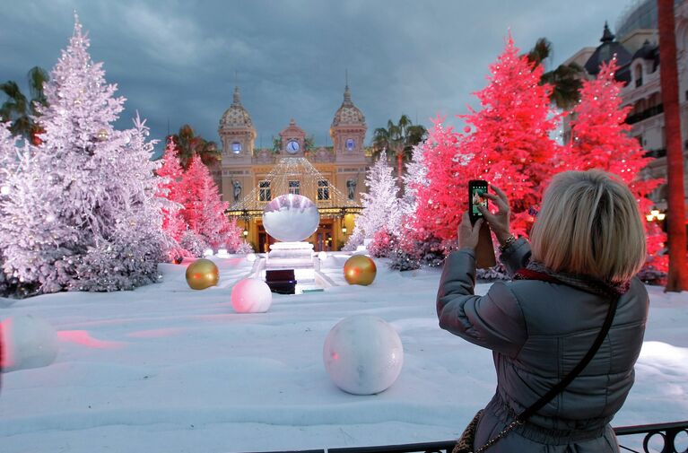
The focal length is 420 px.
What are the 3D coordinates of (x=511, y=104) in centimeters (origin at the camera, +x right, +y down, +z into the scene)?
(504, -367, 1253)

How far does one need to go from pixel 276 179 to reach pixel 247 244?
29.9ft

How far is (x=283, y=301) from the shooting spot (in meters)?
9.21

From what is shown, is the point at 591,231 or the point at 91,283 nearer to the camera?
the point at 591,231

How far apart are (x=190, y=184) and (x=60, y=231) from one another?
17260 mm

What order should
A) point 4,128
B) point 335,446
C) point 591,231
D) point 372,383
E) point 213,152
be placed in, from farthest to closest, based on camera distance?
1. point 213,152
2. point 4,128
3. point 372,383
4. point 335,446
5. point 591,231

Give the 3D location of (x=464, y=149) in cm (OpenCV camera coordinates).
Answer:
(393, -252, 1363)

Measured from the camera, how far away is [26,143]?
11438 millimetres

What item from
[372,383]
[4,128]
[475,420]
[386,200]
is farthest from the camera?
[386,200]

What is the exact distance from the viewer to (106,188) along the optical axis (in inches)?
496

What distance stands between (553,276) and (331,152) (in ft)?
146

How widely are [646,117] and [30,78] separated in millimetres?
35781

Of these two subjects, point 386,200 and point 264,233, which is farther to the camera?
point 264,233

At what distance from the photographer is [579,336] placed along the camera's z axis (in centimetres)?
128

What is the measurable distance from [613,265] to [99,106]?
47.0ft

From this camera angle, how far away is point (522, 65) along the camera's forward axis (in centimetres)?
1276

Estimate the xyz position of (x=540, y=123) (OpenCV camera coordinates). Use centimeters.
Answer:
(587, -308, 1247)

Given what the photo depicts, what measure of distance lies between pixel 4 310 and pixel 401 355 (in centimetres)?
936

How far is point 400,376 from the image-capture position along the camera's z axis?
426 cm

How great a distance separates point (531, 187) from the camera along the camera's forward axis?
42.8 ft

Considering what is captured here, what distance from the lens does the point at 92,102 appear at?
40.5 feet

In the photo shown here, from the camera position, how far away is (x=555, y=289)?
4.26ft
